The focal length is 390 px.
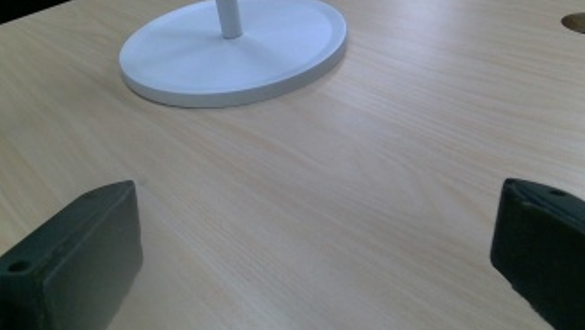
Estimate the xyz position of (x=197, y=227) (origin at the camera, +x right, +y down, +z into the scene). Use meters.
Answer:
(-0.050, 0.033, 0.203)

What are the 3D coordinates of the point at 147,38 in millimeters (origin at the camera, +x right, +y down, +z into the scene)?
(-139, -121, 368)

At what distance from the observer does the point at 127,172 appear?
241 mm

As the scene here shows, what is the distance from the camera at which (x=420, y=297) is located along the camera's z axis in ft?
0.543

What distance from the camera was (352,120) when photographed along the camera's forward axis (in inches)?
10.33

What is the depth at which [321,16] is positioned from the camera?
1.195ft

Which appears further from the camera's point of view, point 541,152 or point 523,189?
point 541,152

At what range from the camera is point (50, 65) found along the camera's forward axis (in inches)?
14.42

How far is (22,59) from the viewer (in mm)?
381

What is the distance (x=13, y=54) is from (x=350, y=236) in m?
0.405

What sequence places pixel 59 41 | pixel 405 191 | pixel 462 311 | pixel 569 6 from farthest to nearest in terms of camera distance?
pixel 59 41 > pixel 569 6 > pixel 405 191 > pixel 462 311

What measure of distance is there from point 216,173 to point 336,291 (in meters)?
0.103

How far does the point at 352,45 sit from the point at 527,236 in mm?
288

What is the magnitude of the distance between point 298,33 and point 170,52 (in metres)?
0.115

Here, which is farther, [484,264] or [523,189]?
[484,264]

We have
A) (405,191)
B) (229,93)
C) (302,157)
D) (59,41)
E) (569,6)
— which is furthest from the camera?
(59,41)

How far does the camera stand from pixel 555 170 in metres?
0.214

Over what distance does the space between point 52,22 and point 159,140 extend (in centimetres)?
31.4

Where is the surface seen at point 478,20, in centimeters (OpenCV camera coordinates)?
(17.1, -13.3, 36.2)

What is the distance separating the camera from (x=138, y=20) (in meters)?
0.435

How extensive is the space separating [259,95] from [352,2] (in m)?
0.202

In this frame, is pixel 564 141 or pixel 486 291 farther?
pixel 564 141

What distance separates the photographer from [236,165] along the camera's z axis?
0.780 feet
